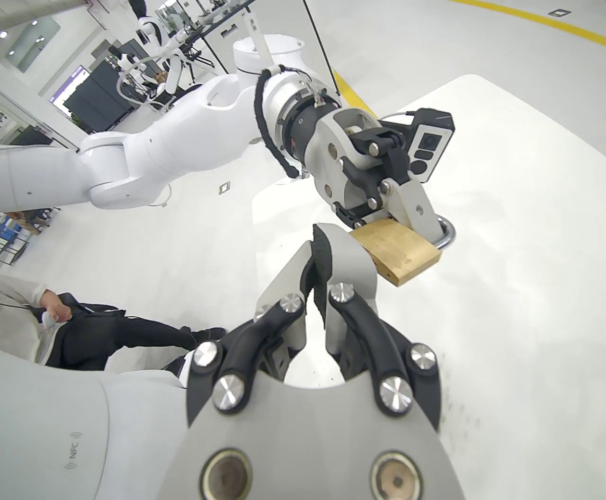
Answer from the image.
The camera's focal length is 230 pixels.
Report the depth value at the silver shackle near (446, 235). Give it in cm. 14.0 centimetres
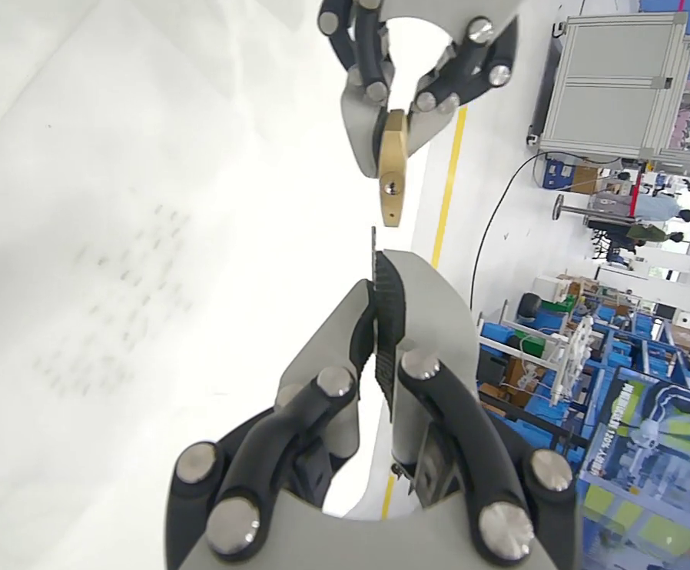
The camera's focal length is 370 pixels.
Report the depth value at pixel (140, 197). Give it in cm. 24.5 centimetres
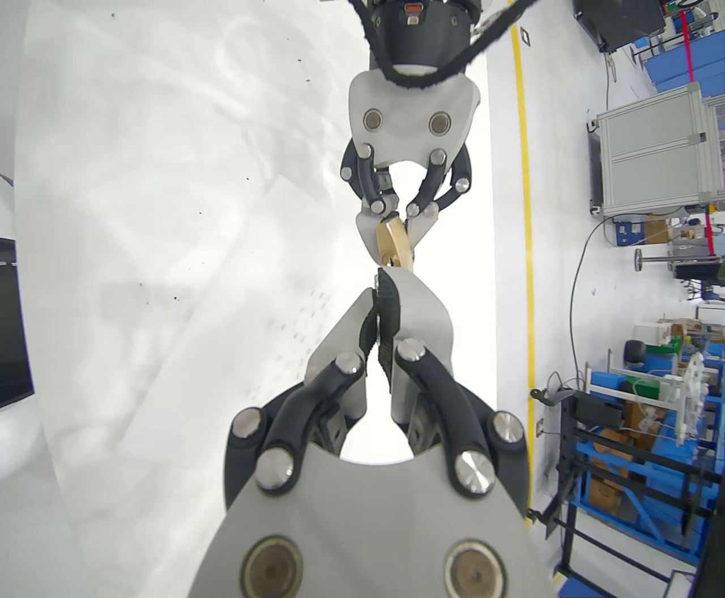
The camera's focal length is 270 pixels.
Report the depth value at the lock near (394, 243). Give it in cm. 16.1 centimetres
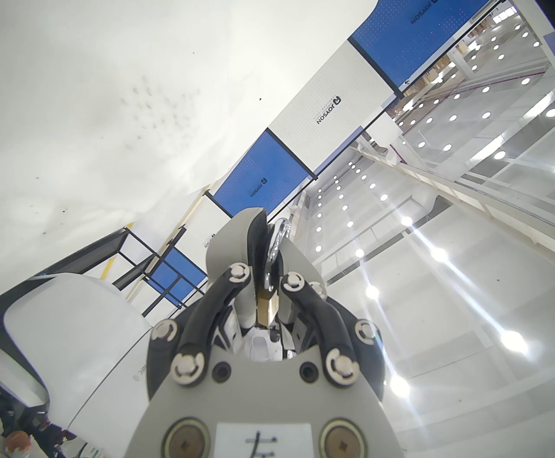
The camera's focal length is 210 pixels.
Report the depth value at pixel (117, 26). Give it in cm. 10.0 centimetres
